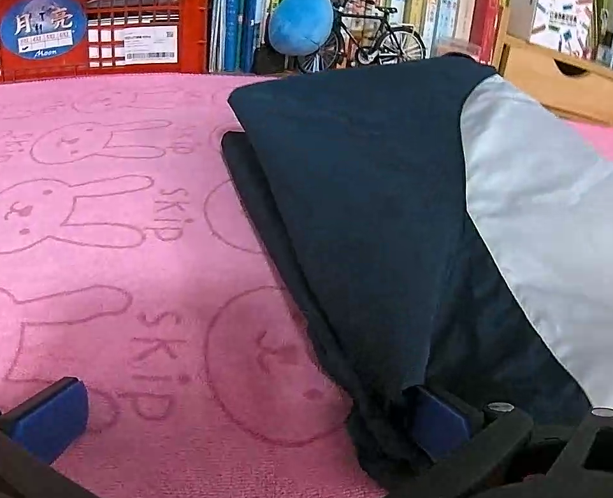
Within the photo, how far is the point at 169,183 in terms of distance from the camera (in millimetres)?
262

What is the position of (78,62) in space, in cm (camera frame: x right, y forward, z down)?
(-23.9, 44.3, -20.6)

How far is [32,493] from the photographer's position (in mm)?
60

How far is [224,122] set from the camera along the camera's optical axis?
34.9 cm

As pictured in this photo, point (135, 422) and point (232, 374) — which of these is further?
point (232, 374)

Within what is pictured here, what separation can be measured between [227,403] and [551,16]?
0.619 meters

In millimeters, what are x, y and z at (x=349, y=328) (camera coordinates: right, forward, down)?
(15, 156, 26)

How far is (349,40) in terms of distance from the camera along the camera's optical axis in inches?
20.62

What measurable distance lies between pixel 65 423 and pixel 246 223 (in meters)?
0.143

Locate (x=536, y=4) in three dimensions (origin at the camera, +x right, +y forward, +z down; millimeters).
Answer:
(302, 499, -310)

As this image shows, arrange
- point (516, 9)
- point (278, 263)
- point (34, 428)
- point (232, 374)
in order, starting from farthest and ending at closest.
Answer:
1. point (516, 9)
2. point (278, 263)
3. point (232, 374)
4. point (34, 428)

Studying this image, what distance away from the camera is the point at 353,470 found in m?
0.135

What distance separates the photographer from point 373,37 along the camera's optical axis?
529 mm

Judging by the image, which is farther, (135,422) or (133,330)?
(133,330)

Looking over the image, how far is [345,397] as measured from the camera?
0.516 ft

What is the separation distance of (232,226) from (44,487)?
178mm

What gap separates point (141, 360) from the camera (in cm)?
15.8

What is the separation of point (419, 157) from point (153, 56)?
36.3cm

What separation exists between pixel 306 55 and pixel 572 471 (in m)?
0.494

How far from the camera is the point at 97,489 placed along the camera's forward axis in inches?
4.52

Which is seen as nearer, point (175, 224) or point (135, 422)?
point (135, 422)

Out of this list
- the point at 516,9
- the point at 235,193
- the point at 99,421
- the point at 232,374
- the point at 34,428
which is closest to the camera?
the point at 34,428

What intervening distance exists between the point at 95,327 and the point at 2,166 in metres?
0.176
